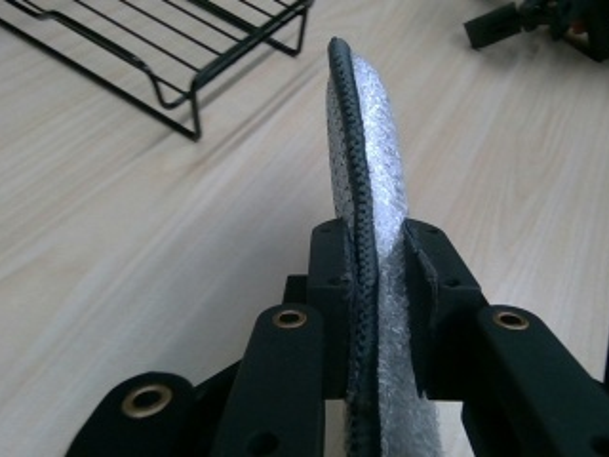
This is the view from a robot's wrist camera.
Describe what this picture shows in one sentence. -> A black gripper holds a silvery grey pad with a dark stitched edge above a light wood-grain surface, with a black wire rack behind it.
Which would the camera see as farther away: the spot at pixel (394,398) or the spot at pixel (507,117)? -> spot at pixel (507,117)
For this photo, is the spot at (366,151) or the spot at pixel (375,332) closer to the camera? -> spot at pixel (375,332)
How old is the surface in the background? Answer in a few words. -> Can't tell from the photo.
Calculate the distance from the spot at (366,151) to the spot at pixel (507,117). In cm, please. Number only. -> 23.5
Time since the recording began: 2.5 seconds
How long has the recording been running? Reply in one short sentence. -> It has been running for 2.5 seconds.
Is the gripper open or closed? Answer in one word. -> Closed
